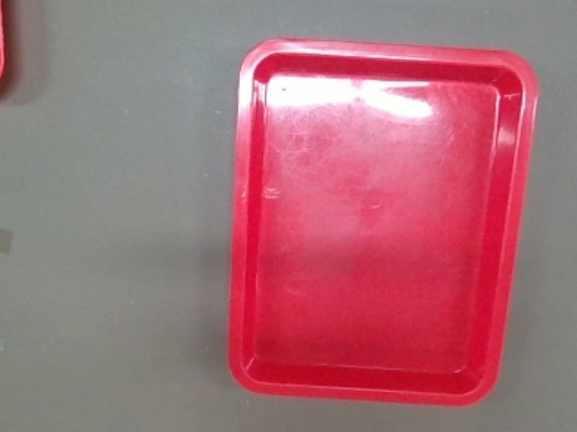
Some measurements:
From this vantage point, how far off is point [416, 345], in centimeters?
57.0 centimeters.
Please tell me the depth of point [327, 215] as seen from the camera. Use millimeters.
558 millimeters.
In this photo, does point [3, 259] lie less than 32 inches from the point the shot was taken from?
Yes.
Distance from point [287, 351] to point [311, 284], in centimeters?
7.4 centimeters.
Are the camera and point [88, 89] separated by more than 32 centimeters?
Yes.
